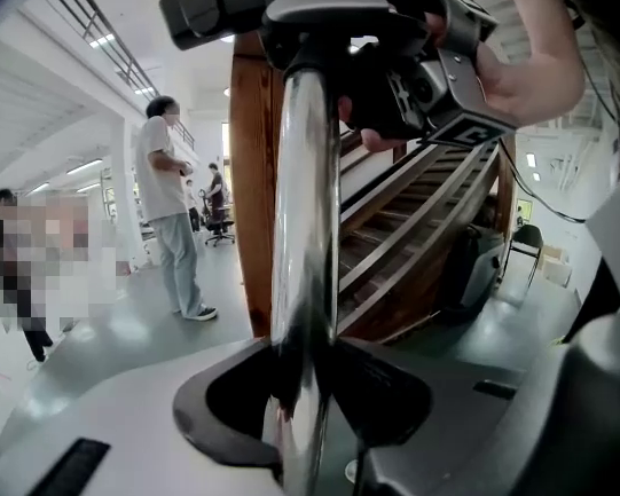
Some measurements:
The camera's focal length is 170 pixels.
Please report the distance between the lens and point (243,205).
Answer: 30 centimetres
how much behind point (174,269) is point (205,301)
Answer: 36 centimetres
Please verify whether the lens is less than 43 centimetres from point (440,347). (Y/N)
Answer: N
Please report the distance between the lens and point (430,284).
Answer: 94 centimetres
